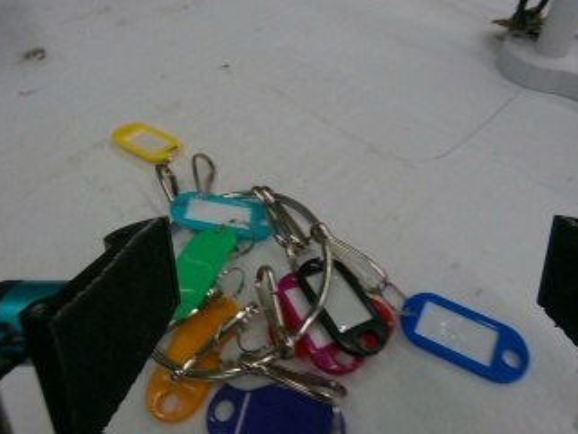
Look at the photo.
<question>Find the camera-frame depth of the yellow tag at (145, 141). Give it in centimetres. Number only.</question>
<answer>23.2</answer>
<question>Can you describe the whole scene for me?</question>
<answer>Several plastic tags in different colours are joined by metal clips to a large ring on a pale, slightly marked surface. Dark gripper fingers reach in from the left and right edges. Part of a white base with an upright post is visible in the top right corner.</answer>
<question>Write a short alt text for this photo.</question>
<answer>A bunch of colourful plastic tags on a metal ring lies on a white surface between dark gripper fingers.</answer>
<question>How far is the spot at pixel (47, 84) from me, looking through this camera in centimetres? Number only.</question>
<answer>28.7</answer>
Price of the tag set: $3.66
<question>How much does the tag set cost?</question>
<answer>$3.66</answer>
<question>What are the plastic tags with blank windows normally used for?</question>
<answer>Labelling keys</answer>
